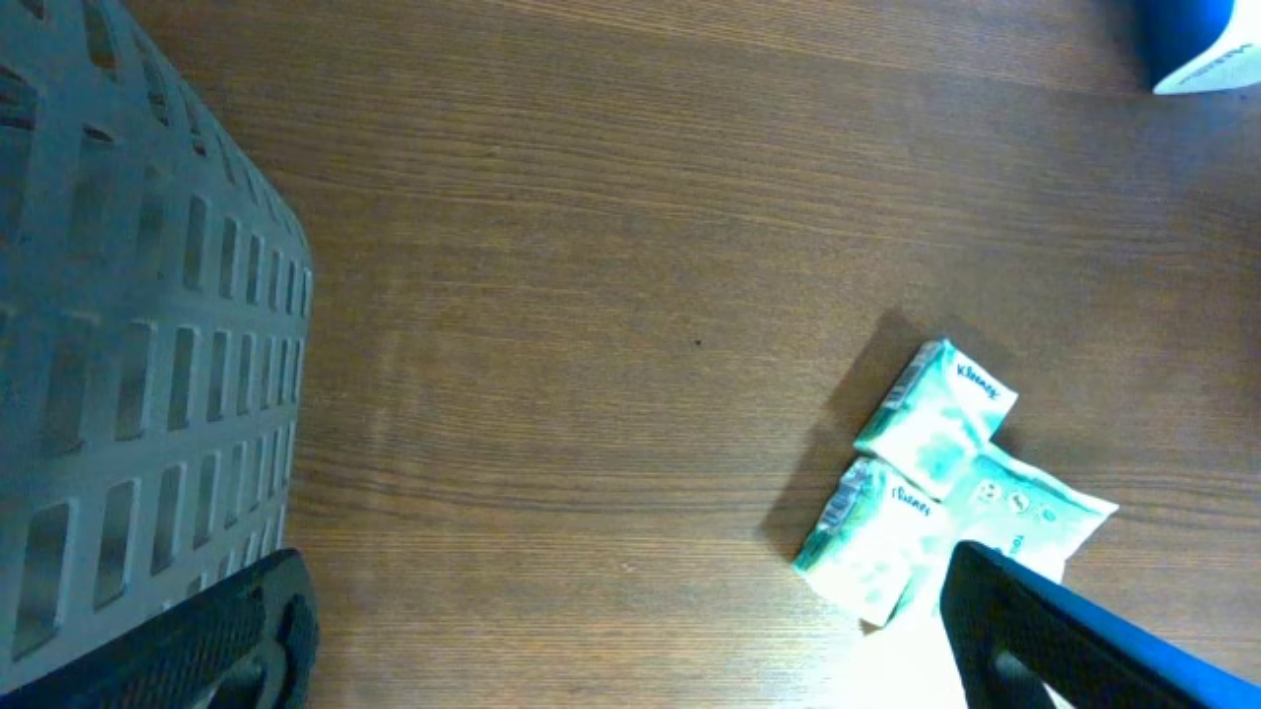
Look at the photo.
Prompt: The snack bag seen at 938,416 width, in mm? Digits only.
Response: 55

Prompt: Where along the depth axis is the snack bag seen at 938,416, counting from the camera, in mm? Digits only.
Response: 344

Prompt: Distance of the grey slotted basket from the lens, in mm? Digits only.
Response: 148

